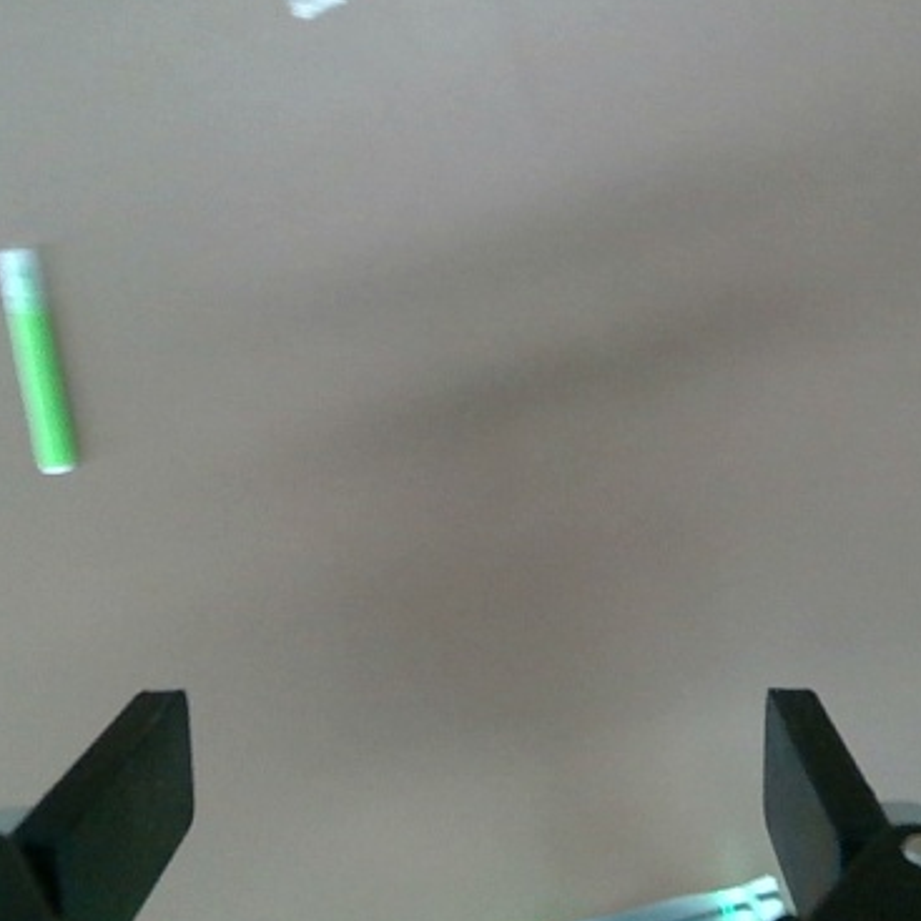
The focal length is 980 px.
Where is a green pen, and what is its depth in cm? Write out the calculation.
Pixel: (38, 362)
Endpoints: (14, 249), (59, 473)
Apparent span = √((59 − 14)² + (473 − 249)²) = 228 px
True span ≈ 13.1 cm
Distance from the camera = focal length × true span / apparent span = 980 × 13.1 / 228 = 56.3 cm
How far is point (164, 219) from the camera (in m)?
0.53
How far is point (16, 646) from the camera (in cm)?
60.2
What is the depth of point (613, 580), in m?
0.60
